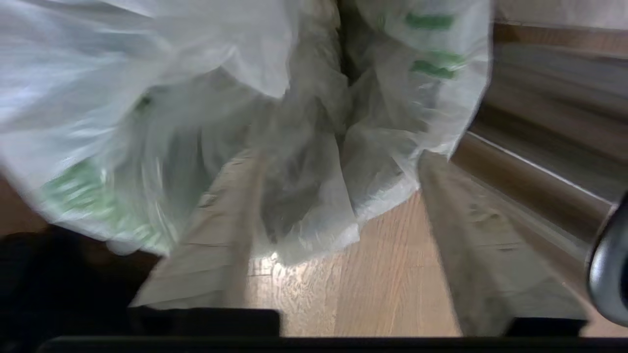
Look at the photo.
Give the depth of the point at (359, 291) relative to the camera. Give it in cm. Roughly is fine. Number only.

62

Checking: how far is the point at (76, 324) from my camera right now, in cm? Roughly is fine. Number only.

35

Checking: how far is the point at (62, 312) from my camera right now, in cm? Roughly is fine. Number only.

36

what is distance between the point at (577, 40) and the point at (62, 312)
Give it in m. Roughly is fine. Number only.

0.79

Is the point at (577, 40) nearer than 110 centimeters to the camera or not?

Yes

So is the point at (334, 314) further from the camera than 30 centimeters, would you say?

Yes

